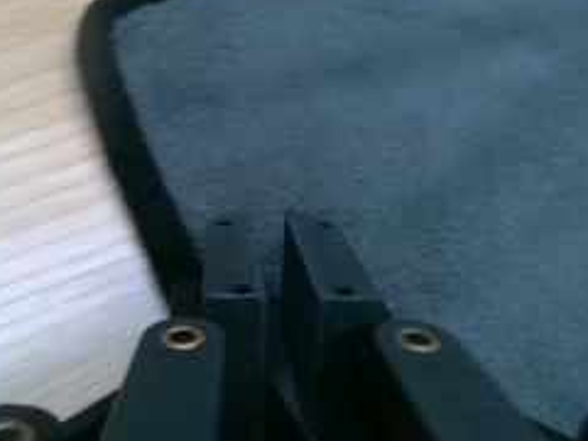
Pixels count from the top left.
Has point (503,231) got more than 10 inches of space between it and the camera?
Nope
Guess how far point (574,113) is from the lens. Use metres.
Approx. 0.176 metres
